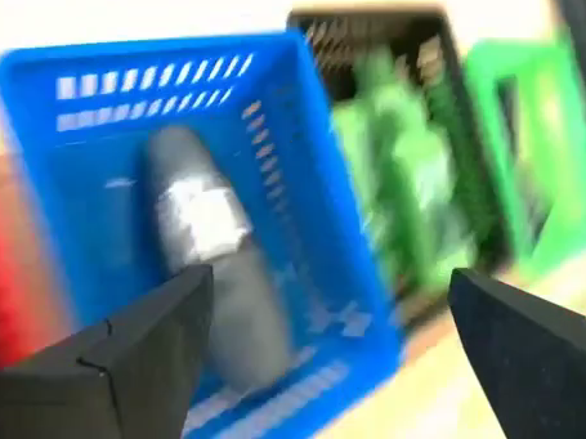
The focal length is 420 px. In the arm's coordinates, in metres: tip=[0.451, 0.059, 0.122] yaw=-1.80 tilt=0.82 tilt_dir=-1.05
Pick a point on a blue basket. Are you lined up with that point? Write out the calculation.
Blue basket: at (90, 95)
Going straight down, the gripper lands at: (224, 284)
Offset right in the image ≈ -0.049 m
Offset up in the image ≈ 0.066 m
Image right, in the arm's axes = (cos(yaw), sin(yaw)) = (cos(-1.80), sin(-1.80)) = (-0.227, -0.974)
Image up, in the arm's axes = (-sin(yaw), cos(yaw)) = (0.974, -0.227)
Move = offset right * image right + offset up * image up = -0.049 * (-0.227, -0.974) + 0.066 * (0.974, -0.227) = (0.075, 0.033) m
New position = tip + move = (0.451, 0.059) + (0.075, 0.033) = (0.526, 0.092) m
Distance to move = sqrt(0.075^2 + 0.033^2) = 0.082 m
Lined up (within 0.02 m)? 0.082 >= 0.02, so no
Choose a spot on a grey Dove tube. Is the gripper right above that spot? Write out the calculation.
Grey Dove tube: at (205, 227)
Going straight down, the gripper lands at: (224, 284)
Offset right in the image ≈ -0.006 m
Offset up in the image ≈ 0.022 m
Image right, in the arm's axes = (cos(yaw), sin(yaw)) = (cos(-1.80), sin(-1.80)) = (-0.227, -0.974)
Image up, in the arm's axes = (-sin(yaw), cos(yaw)) = (0.974, -0.227)
Move = offset right * image right + offset up * image up = -0.006 * (-0.227, -0.974) + 0.022 * (0.974, -0.227) = (0.023, 0.001) m
New position = tip + move = (0.451, 0.059) + (0.023, 0.001) = (0.474, 0.060) m
Distance to move = sqrt(0.023^2 + 0.001^2) = 0.023 m
Lined up (within 0.02 m)? 0.023 >= 0.02, so no
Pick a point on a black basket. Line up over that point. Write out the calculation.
Black basket: at (345, 32)
Going straight down, the gripper lands at: (224, 284)
Offset right in the image ≈ 0.060 m
Offset up in the image ≈ 0.123 m
Image right, in the arm's axes = (cos(yaw), sin(yaw)) = (cos(-1.80), sin(-1.80)) = (-0.227, -0.974)
Image up, in the arm's axes = (-sin(yaw), cos(yaw)) = (0.974, -0.227)
Move = offset right * image right + offset up * image up = 0.060 * (-0.227, -0.974) + 0.123 * (0.974, -0.227) = (0.106, -0.086) m
New position = tip + move = (0.451, 0.059) + (0.106, -0.086) = (0.557, -0.027) m
Distance to move = sqrt(0.106^2 + (-0.086)^2) = 0.136 m
Lined up to begin with (within 0.02 m)? 0.136 >= 0.02, so no
